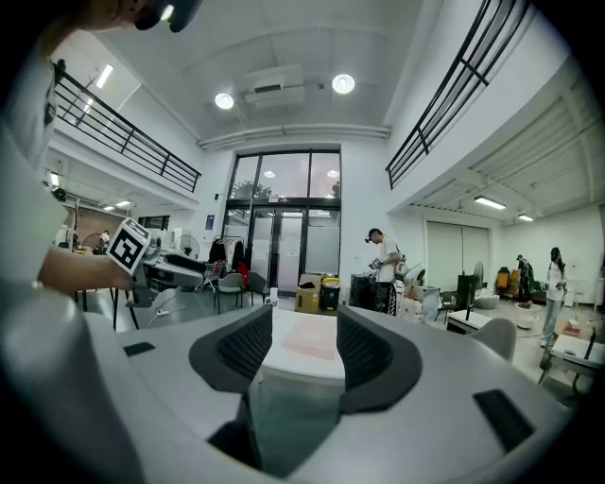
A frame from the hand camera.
In camera coordinates, the person at 386,268 has a depth of 186 centimetres.
In this image, the depth of the folder at 311,341 is roughly 58 centimetres.
Comparing how far the spot at pixel 184,181 and the spot at pixel 319,329 are from the camera, the farther is the spot at pixel 184,181.
